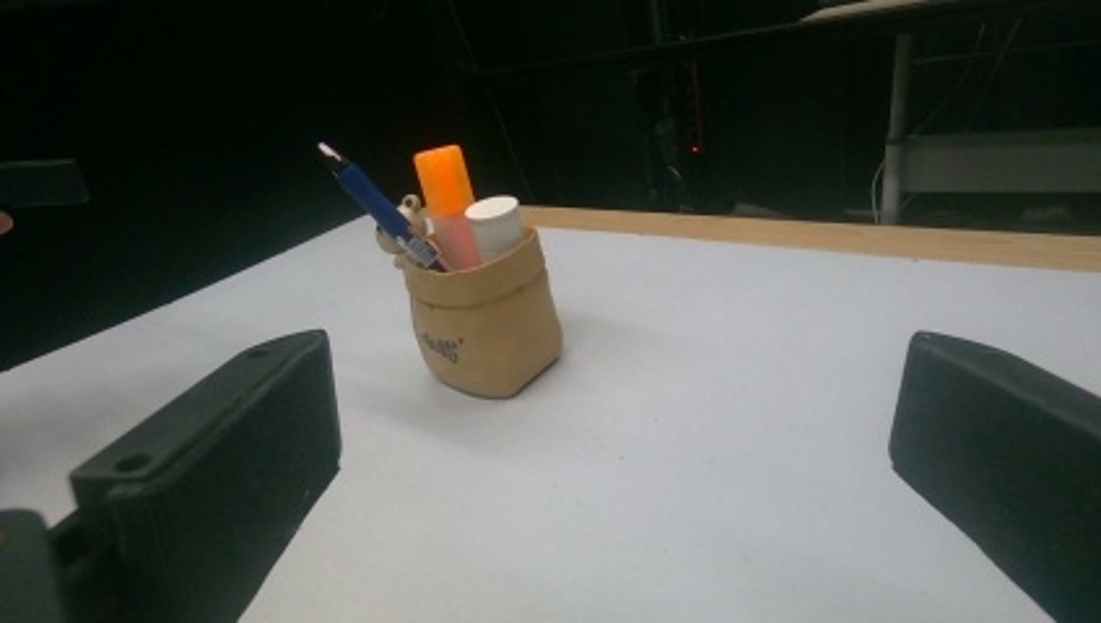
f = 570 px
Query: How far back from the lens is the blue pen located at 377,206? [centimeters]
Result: 27.1 centimeters
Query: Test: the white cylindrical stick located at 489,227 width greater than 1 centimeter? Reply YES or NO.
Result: YES
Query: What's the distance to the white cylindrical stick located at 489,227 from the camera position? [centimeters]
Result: 27.3 centimeters
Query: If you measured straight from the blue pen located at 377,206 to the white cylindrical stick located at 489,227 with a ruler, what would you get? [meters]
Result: 0.054 meters
